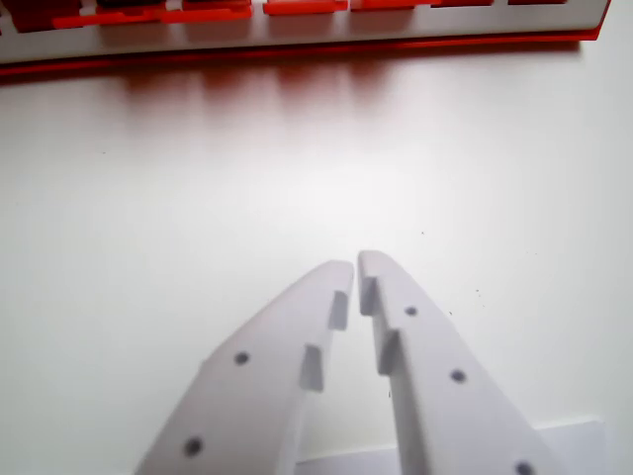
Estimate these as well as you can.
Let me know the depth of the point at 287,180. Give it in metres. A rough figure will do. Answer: Close to 0.14 m.
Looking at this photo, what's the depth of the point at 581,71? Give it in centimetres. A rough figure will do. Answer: Approximately 16 cm.
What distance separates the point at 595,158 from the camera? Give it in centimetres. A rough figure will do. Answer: It's 15 cm away.
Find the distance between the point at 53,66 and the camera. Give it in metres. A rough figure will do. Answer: Somewhere near 0.14 m.
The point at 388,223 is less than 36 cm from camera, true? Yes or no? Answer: Yes.
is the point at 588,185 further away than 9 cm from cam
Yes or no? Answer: Yes.
